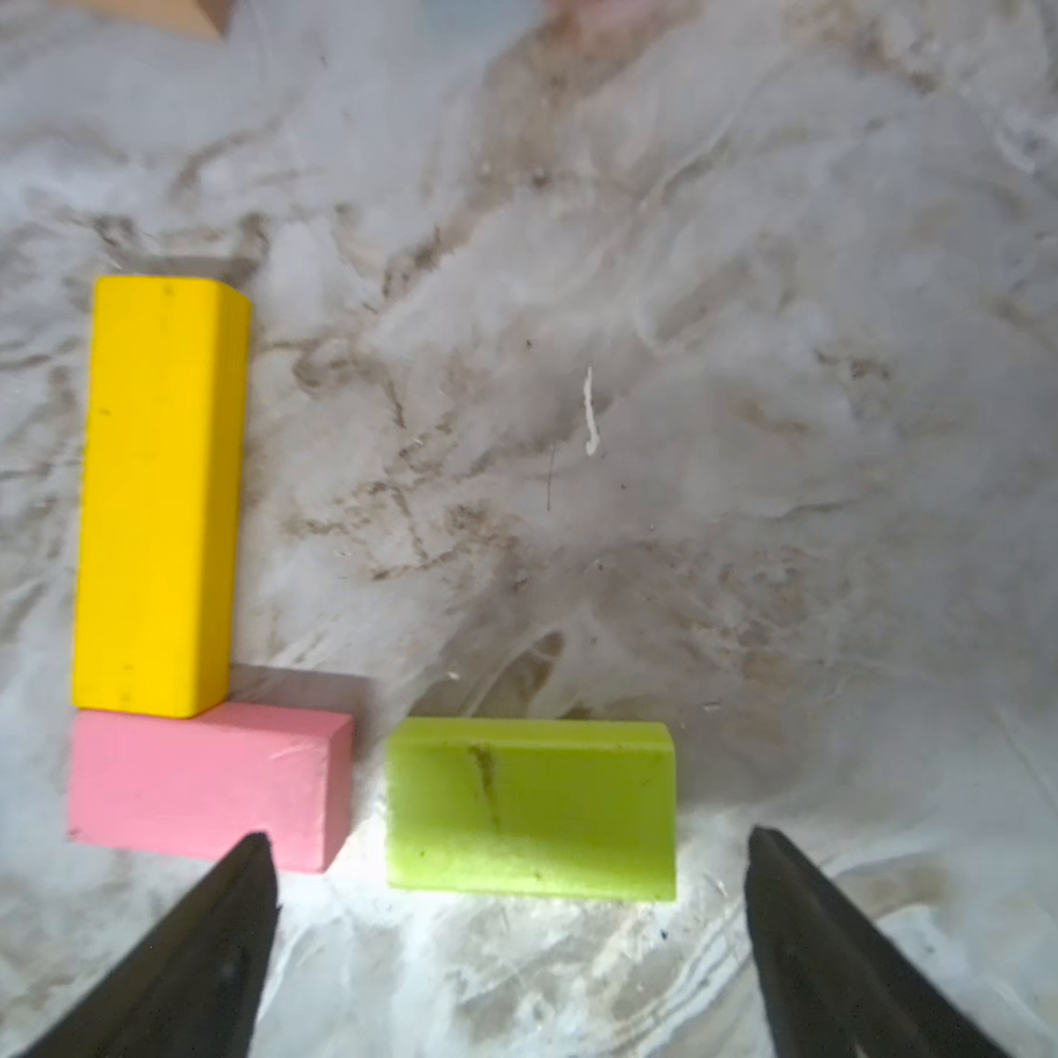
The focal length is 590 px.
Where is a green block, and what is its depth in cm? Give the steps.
Location: (528, 804)
Edges: (386, 806), (675, 813)
Size in the image = sqrt((675 - 386)^2 + (813 - 806)^2) = 289 px
Real size ≈ 5.9 cm
Depth = focal length * real size / size in the image = 590 * 5.9 / 289 = 12.0 cm
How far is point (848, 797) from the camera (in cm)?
12.9
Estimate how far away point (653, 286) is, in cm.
13.3
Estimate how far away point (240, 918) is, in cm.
8.3
